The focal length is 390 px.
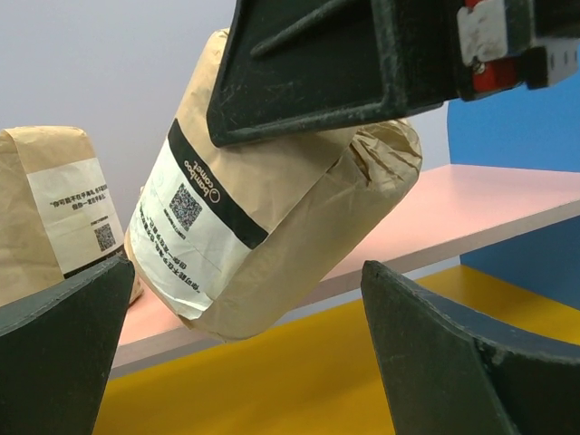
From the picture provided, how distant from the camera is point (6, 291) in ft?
0.626

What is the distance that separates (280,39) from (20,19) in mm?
504

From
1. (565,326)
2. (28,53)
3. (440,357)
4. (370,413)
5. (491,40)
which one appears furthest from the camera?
(28,53)

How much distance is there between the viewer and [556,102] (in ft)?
1.132

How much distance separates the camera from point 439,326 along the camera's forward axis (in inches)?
3.47

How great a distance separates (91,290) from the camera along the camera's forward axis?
0.111 meters

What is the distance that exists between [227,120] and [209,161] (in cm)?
2.0

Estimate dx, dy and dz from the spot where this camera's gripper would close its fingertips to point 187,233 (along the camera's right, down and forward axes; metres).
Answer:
(-0.023, -0.013, 0.003)

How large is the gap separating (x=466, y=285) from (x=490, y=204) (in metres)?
0.179

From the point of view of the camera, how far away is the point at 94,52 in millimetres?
495

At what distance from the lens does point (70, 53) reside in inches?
18.91

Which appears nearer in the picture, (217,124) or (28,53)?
(217,124)

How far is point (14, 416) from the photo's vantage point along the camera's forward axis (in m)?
0.075

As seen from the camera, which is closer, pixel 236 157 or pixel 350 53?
pixel 350 53

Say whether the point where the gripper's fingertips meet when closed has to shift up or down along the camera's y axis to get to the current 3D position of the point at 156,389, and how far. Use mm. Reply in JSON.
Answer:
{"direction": "down", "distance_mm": 146}

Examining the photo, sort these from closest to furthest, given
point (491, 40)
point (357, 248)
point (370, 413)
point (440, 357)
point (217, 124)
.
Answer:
point (491, 40), point (440, 357), point (217, 124), point (357, 248), point (370, 413)

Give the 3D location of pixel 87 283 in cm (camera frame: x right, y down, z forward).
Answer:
(-5.9, 1.9, 10.9)

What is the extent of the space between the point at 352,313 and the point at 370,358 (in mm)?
84

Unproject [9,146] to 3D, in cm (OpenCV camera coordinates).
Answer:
(-14.2, -3.6, 18.6)

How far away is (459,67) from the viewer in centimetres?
7.8

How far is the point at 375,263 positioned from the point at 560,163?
1.001ft

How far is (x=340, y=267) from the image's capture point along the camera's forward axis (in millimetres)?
245

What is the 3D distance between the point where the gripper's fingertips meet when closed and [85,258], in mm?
121

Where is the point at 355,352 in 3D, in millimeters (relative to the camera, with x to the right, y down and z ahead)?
(61, 127, 371)

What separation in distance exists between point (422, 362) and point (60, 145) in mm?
209

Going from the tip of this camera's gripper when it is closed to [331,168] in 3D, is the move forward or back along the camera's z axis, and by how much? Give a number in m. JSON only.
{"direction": "back", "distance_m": 0.026}

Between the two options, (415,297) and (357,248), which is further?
(357,248)
